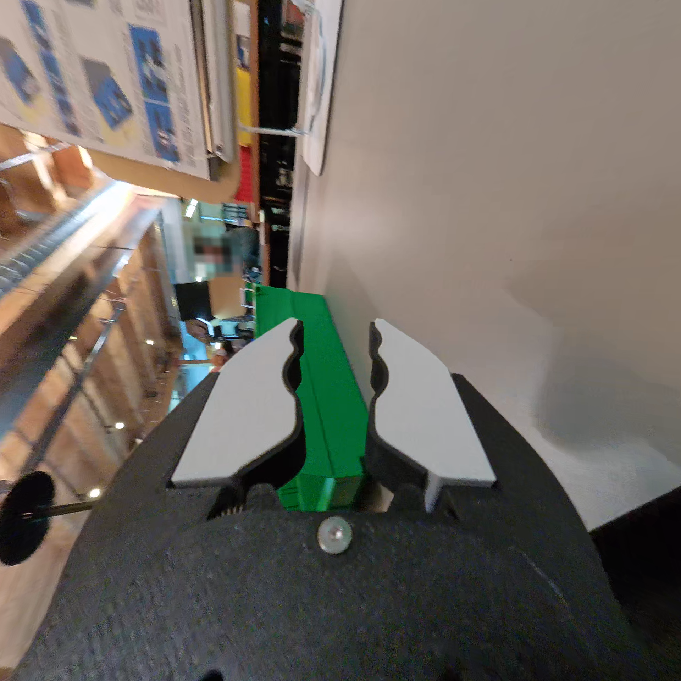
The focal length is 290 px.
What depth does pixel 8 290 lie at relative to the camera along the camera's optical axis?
2.26 metres

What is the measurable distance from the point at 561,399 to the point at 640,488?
32mm

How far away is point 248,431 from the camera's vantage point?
0.07 metres

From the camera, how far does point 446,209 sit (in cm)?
16.4

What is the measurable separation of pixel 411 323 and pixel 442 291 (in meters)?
0.04

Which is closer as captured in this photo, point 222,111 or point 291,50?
point 222,111

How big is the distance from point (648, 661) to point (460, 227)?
0.17m

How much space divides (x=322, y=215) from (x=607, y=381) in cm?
41.2

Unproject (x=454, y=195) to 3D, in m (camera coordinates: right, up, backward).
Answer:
(0.063, 0.080, -0.157)

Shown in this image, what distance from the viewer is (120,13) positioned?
1.013 feet

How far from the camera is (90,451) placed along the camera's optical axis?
4566 millimetres

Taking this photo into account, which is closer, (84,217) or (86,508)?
(86,508)

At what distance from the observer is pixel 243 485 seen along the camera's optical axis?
0.06 metres

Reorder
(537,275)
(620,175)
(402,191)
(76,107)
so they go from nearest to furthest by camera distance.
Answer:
1. (620,175)
2. (537,275)
3. (402,191)
4. (76,107)

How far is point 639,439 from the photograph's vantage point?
0.09 metres

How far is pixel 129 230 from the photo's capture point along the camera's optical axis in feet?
14.66

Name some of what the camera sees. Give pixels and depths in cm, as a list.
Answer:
- stand (147, 92): 34.8 cm
- table (516, 184): 12.2 cm

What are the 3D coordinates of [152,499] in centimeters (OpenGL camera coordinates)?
(-3.9, -3.3, -5.9)
